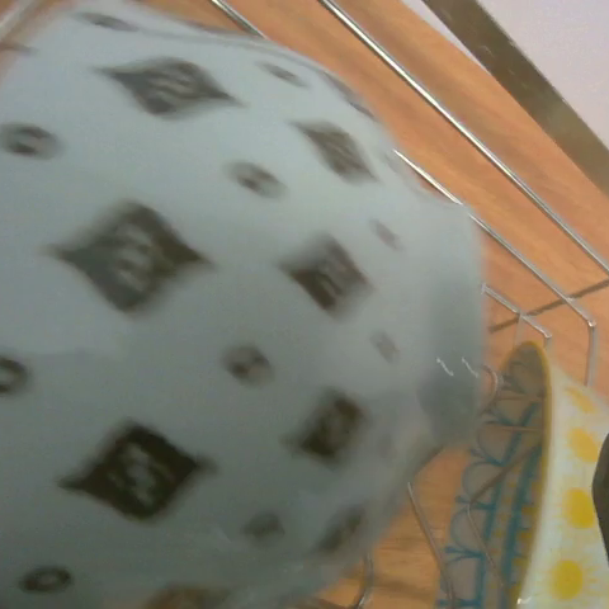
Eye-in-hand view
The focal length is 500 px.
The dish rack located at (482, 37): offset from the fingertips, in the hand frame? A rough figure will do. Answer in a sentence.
Getting the fingertips onto the dish rack located at (482, 37) requires moving 35mm to the right, 79mm up and 121mm forward.

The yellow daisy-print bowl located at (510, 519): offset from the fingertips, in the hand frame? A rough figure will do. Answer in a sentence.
Getting the fingertips onto the yellow daisy-print bowl located at (510, 519) requires moving 57mm to the right, 105mm down and 80mm forward.

